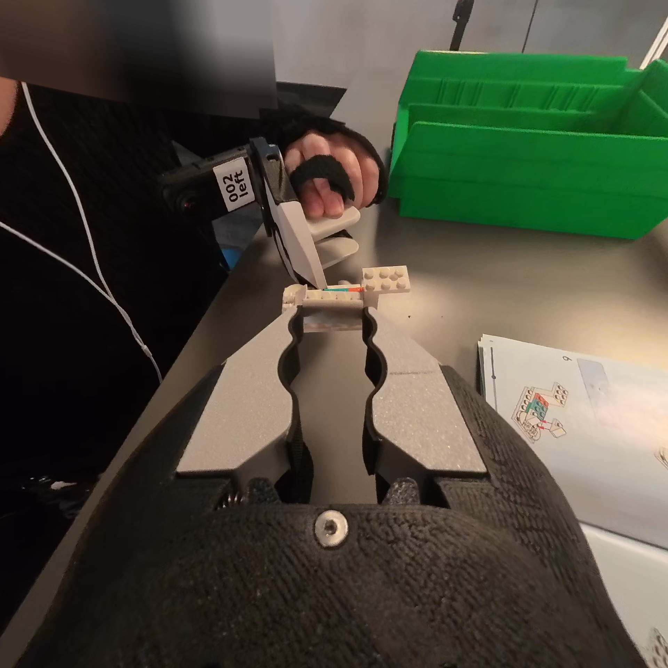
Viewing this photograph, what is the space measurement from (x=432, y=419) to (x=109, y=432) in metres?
0.349

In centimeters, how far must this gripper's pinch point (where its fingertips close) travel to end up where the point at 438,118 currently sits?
41.3

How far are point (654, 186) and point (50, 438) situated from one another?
1.970ft

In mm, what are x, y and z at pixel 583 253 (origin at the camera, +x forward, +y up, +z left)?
(301, 86, -268)

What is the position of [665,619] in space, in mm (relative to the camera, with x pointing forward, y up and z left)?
(147, -150, -174)

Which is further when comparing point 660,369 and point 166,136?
point 166,136

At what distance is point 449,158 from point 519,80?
0.722 feet

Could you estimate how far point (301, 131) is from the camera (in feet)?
0.760

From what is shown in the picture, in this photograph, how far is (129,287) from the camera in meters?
0.248

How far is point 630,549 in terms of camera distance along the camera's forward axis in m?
0.164

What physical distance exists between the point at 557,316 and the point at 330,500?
253mm

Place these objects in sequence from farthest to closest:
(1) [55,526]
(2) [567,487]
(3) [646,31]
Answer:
(3) [646,31], (1) [55,526], (2) [567,487]

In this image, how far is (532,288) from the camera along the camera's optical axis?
0.276m

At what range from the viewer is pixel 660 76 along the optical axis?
1.031 ft

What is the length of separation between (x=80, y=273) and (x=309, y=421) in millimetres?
206

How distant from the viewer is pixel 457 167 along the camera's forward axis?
273 millimetres

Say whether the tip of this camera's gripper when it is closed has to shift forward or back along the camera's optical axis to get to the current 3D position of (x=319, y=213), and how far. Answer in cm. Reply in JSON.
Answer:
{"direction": "forward", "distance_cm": 4.2}

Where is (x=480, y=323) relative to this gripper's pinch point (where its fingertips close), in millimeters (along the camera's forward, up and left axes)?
(102, -4, -134)

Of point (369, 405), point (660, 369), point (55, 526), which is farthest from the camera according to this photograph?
point (55, 526)

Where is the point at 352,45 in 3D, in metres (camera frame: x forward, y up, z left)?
(2.163, 2.228, -0.141)

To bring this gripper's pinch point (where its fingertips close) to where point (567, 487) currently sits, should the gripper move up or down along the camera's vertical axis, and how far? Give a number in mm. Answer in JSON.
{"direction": "down", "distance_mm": 107}

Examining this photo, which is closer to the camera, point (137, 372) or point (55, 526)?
point (137, 372)

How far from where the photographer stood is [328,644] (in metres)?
0.038

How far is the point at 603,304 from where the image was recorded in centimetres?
26.4

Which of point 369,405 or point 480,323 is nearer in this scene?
point 369,405

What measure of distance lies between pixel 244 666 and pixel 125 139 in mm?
335

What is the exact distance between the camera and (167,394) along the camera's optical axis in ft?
0.732
